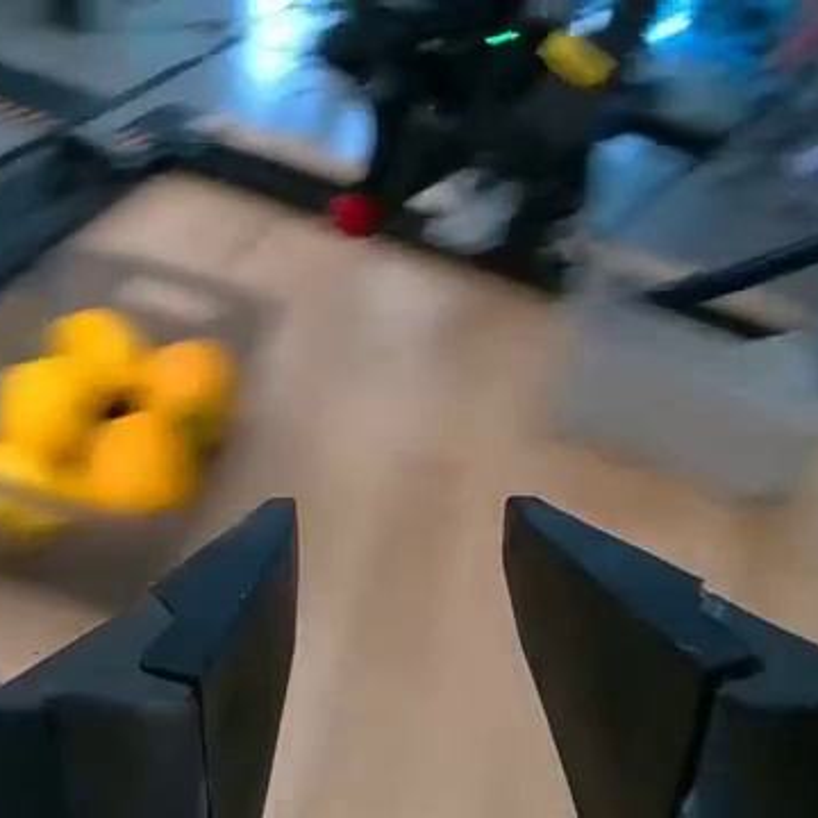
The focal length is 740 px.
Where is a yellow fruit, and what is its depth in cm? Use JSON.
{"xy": [189, 373], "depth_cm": 40.5}
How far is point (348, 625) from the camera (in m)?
0.368
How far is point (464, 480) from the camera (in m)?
0.472
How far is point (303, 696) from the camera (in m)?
0.333
